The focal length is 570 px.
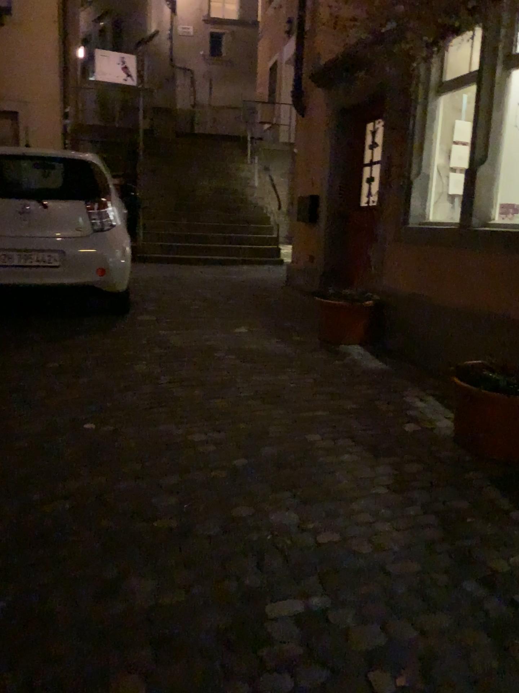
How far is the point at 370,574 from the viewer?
1.96 meters

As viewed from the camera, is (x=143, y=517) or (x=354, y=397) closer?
(x=143, y=517)

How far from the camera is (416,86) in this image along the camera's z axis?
4.33m

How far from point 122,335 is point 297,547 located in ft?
9.52

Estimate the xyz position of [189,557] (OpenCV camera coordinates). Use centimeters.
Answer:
(-24, 77, 201)

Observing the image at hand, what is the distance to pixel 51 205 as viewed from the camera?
15.4 feet

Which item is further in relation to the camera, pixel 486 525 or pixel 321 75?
pixel 321 75

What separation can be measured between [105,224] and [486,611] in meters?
4.11

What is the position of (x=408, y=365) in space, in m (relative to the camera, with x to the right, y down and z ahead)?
(1.08, 0.19, 4.14)

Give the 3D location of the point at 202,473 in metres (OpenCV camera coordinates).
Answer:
(-0.25, 0.60, 2.57)

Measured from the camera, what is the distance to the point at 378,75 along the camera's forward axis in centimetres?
422

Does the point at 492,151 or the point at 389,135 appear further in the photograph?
the point at 389,135

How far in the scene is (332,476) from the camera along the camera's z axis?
2.59 metres

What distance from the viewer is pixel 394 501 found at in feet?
7.89

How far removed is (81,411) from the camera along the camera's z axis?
3.19 meters

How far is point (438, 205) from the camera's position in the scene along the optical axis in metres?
4.41

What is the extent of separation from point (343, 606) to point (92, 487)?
1.18 m

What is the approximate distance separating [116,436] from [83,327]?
208cm

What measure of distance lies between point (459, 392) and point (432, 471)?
0.42 meters

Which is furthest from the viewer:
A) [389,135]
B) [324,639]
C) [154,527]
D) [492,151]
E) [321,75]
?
[389,135]

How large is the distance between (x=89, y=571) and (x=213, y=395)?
5.38 ft

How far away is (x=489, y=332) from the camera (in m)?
3.33

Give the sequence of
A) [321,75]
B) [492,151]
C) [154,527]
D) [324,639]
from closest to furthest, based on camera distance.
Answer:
[324,639] → [154,527] → [492,151] → [321,75]
